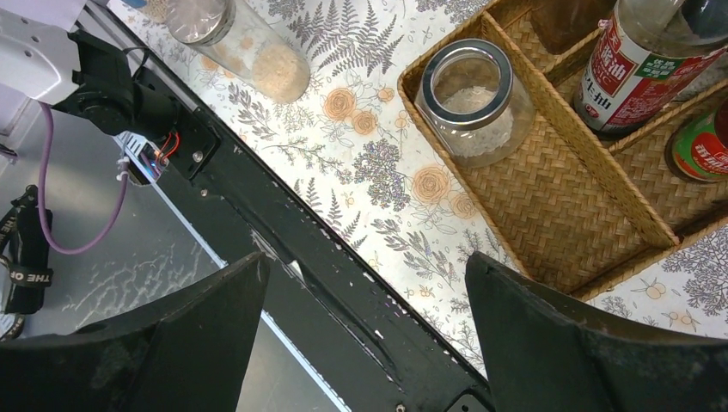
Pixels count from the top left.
Q1. How much distance separates the camera from the spot at 376,292? Reply in plain English.
A1. About 395 mm.

Q2. Compute the depth of the spot at 437,295 in camera coordinates. Reply in plain English.
A2. I'd say 373 mm.

Q3. distance camera the spot at 423,207
Reply in plain English.
A3. It's about 389 mm away.

Q4. How far is the spot at 226,308 from where the picture was taken? Reply in plain English.
A4. Roughly 105 mm.

